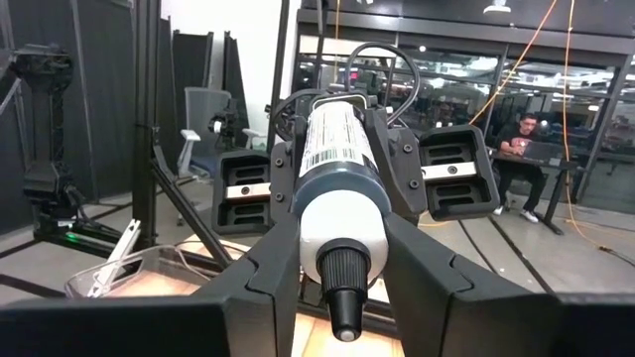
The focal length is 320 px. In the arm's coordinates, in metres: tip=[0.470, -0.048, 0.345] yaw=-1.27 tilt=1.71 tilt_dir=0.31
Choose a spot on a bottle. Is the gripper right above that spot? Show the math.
Bottle: pixel (337, 169)
Going straight down, the gripper lands at: (347, 230)
Gap right in the image ≈ -0.007 m
Gap up in the image ≈ -0.001 m
Image right, in the arm's axes = (cos(yaw), sin(yaw)) = (cos(-1.27), sin(-1.27)) = (0.296, -0.955)
Image up, in the arm's axes = (-sin(yaw), cos(yaw)) = (0.955, 0.296)
Move = gap right × image right + gap up × image up = -0.007 × (0.296, -0.955) + (-0.001) × (0.955, 0.296) = (-0.003, 0.006) m
Target = tip + move = (0.470, -0.048) + (-0.003, 0.006) = (0.467, -0.042) m
Distance to move = √((-0.003)² + 0.006²) = 0.007 m
Lined up (within 0.02 m)? 0.007 < 0.02, so yes
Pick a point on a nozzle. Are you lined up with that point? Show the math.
Nozzle: pixel (345, 281)
Going straight down, the gripper lands at: (347, 230)
Gap right in the image ≈ -0.003 m
Gap up in the image ≈ -0.029 m
Image right, in the arm's axes = (cos(yaw), sin(yaw)) = (cos(-1.27), sin(-1.27)) = (0.296, -0.955)
Image up, in the arm's axes = (-sin(yaw), cos(yaw)) = (0.955, 0.296)
Move = gap right × image right + gap up × image up = -0.003 × (0.296, -0.955) + (-0.029) × (0.955, 0.296) = (-0.029, -0.006) m
Target = tip + move = (0.470, -0.048) + (-0.029, -0.006) = (0.441, -0.054) m
Distance to move = √((-0.029)² + (-0.006)²) = 0.030 m
Lined up (within 0.02 m)? 0.030 ≥ 0.02, so no
